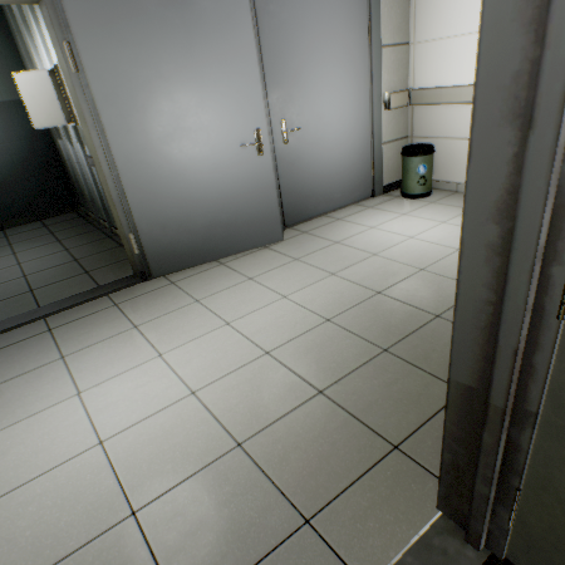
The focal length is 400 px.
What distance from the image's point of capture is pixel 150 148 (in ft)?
10.8

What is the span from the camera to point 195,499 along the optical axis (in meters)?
1.60

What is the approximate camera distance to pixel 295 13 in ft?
12.6

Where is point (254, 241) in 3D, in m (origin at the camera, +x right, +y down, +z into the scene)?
(-0.27, -0.38, 3.96)

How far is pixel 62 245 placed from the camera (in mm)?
5055

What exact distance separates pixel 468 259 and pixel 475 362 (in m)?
0.29

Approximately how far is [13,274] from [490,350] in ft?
15.6

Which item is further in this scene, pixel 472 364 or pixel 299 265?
pixel 299 265

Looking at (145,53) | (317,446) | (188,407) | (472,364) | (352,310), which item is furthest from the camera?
(145,53)

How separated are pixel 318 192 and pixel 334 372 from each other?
282 cm

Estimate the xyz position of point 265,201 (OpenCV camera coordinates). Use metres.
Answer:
(-0.15, -0.75, 3.87)

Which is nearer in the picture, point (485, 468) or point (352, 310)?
point (485, 468)

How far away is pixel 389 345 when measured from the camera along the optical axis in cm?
234

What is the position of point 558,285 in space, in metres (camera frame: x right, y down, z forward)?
(0.57, 0.01, 0.81)

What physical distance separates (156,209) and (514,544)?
323 centimetres

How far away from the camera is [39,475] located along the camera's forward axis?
1.84 meters

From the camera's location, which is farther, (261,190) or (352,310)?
(261,190)

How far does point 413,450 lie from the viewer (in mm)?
1658

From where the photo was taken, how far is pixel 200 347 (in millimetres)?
2610

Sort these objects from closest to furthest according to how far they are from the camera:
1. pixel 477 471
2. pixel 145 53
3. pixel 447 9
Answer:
1. pixel 477 471
2. pixel 145 53
3. pixel 447 9

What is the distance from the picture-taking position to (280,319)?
278 centimetres

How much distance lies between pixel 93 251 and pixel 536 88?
4.73 m

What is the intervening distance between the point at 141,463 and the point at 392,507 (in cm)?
112
